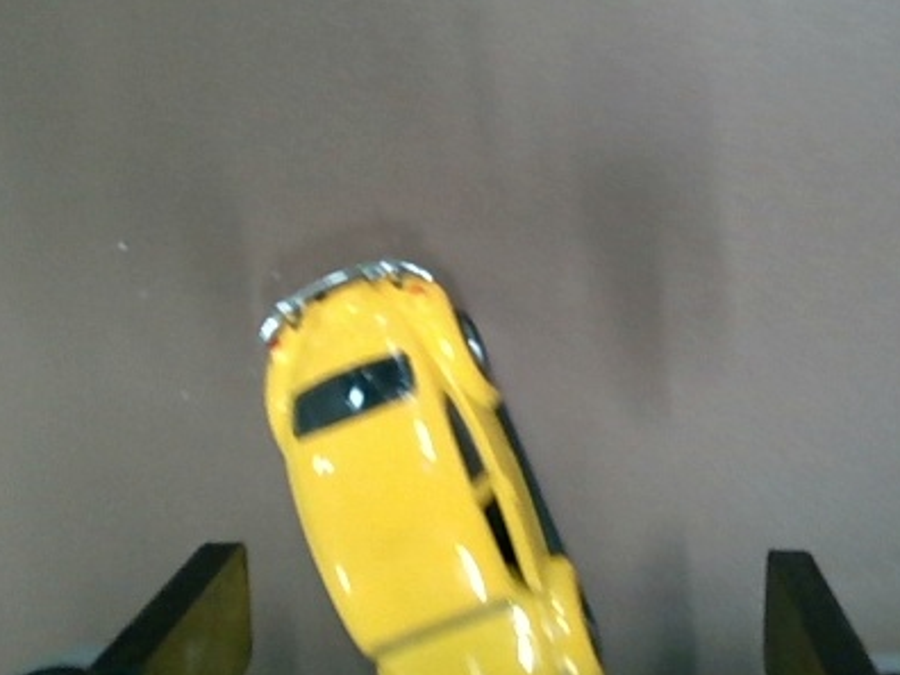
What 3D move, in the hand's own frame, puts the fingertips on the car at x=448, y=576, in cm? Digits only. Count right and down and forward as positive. -1.4, 0.7, 1.1
